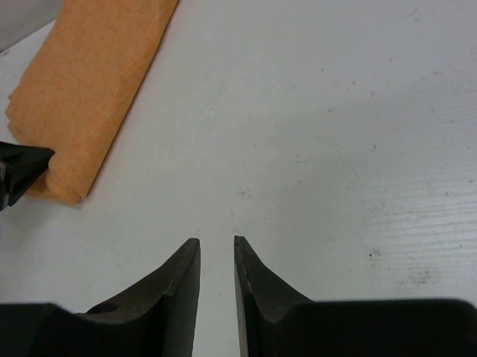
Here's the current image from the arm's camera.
Q: The cloth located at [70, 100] — how far ahead of the fingertips along the approach axis?
A) 309 millimeters
B) 200 millimeters
A: A) 309 millimeters
Q: Does reaching the cloth mean moving the hand left or right?
A) left
B) right
A: A) left
